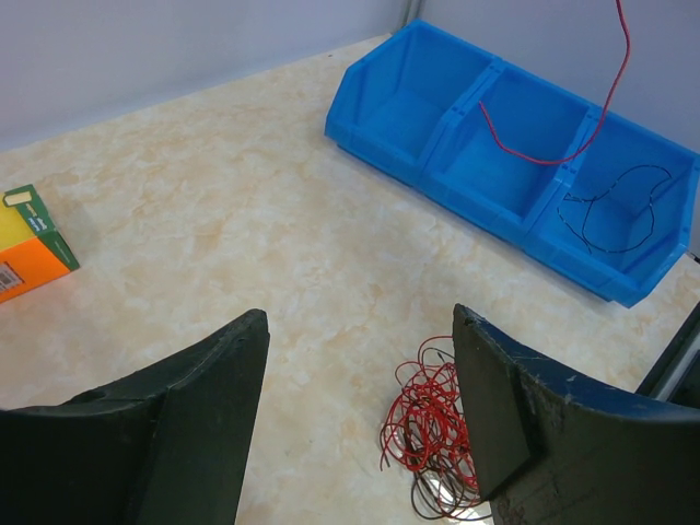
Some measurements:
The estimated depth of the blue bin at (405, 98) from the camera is 72.4 cm.
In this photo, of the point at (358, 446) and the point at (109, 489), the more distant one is the point at (358, 446).
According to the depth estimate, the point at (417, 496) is 38.6 cm from the camera.
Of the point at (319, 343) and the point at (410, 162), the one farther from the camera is the point at (410, 162).
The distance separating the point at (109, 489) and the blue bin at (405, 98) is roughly 74.2 cm.
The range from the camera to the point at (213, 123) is 61.7 cm.
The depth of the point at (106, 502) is 6.1 cm.
